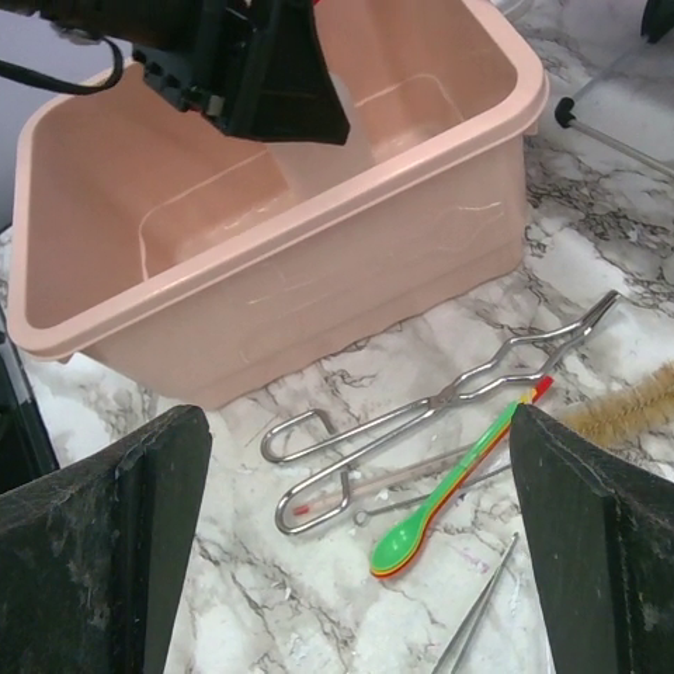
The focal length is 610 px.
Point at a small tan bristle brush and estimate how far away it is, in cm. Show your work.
Position in the image: (633, 410)
Edges: (633, 386), (655, 429)
Apparent span = sqrt((655 - 633)^2 + (429 - 386)^2) = 48 px
True span ≈ 2.6 cm
Depth = focal length * true span / apparent span = 610 * 2.6 / 48 = 33.0 cm
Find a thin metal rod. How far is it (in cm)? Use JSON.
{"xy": [591, 132], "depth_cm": 43.0}
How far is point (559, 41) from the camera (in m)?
0.489
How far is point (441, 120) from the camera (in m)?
0.464
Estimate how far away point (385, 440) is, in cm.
36.4
